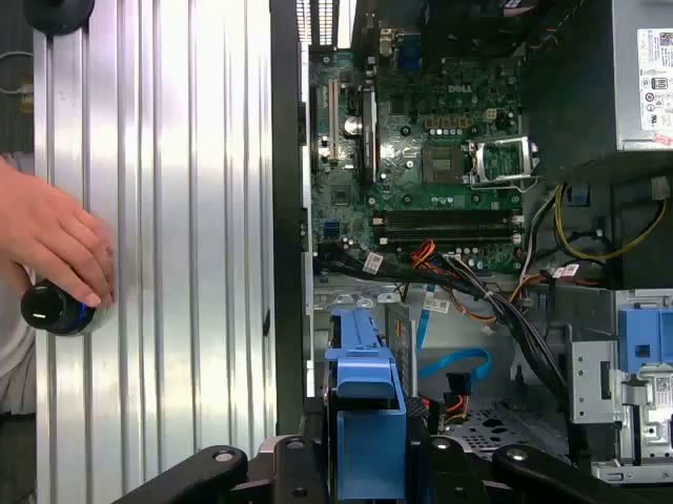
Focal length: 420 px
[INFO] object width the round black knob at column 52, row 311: 4.2 centimeters
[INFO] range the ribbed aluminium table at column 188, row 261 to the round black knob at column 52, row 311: 13.8 centimeters
